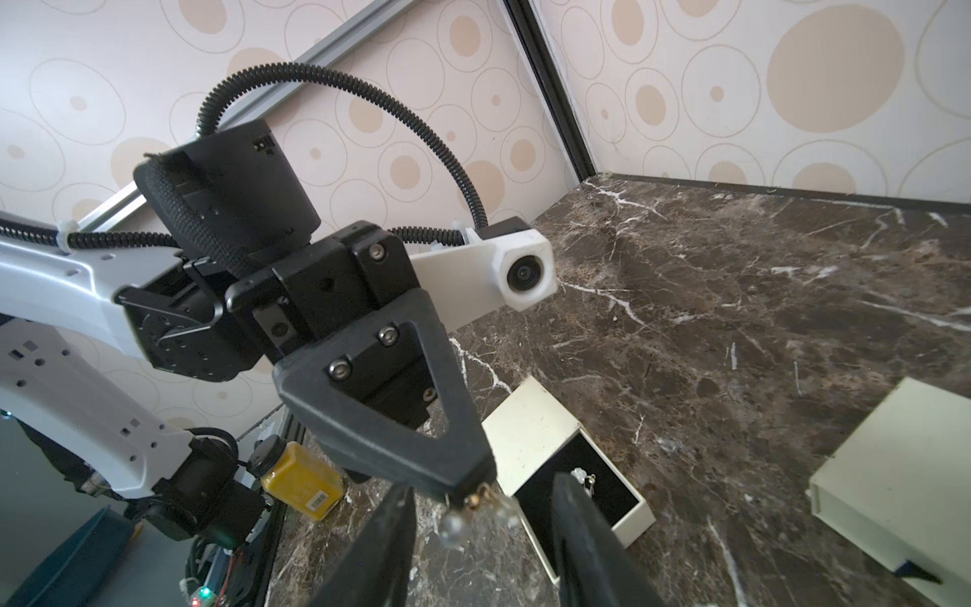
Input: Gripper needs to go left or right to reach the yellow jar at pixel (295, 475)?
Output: left
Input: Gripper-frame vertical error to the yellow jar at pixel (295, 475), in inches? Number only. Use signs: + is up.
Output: -9.8
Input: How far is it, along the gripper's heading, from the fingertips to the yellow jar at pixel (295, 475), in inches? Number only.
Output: 7.8
